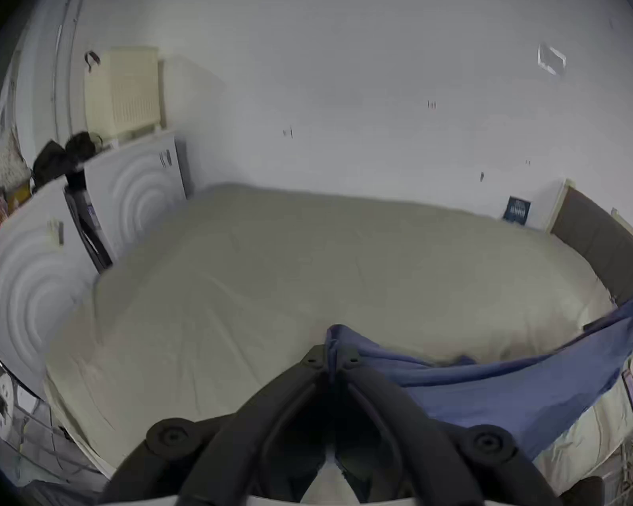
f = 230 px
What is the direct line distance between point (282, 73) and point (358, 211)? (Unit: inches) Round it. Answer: Estimated: 28 inches.
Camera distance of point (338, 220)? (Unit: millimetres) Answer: I'd estimate 791 millimetres.
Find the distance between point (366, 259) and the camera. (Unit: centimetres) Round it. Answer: It's 61 centimetres away.
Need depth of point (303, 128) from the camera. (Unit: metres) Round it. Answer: 0.94 metres.
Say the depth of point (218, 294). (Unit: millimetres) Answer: 495 millimetres from the camera.
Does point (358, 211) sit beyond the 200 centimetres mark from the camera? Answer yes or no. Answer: no
